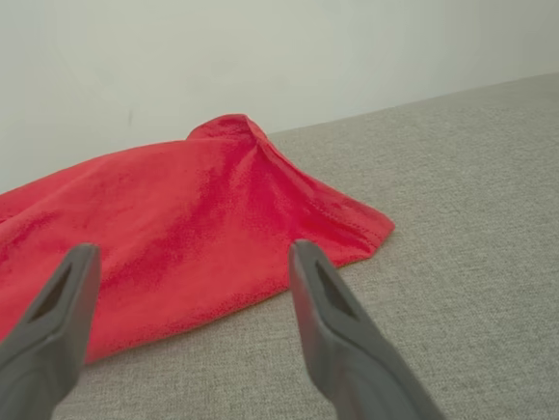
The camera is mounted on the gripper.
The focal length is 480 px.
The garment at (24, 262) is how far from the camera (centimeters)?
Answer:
22.2 centimeters
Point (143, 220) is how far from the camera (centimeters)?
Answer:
24.9 centimeters
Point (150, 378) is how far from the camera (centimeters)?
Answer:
20.1 centimeters
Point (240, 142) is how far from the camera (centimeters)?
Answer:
31.2 centimeters
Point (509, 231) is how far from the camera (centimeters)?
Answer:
25.7 centimeters
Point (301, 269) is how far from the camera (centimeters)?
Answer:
10.3 centimeters
